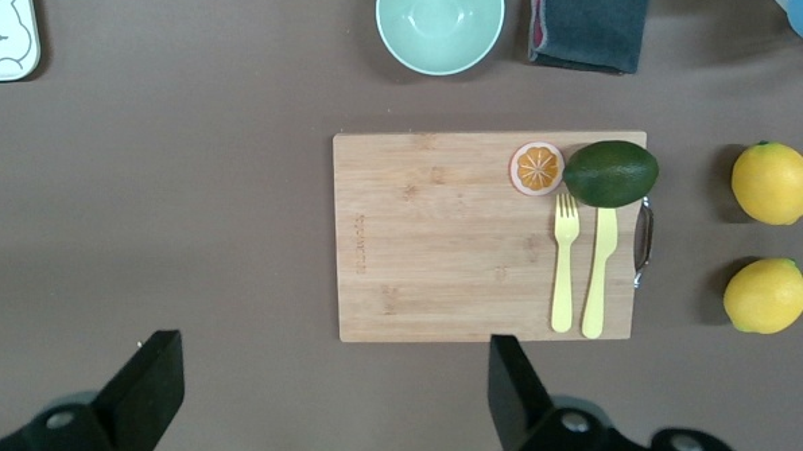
Quick one: fingertip distance to the wooden cutting board at pixel column 487, row 233?
42.4cm

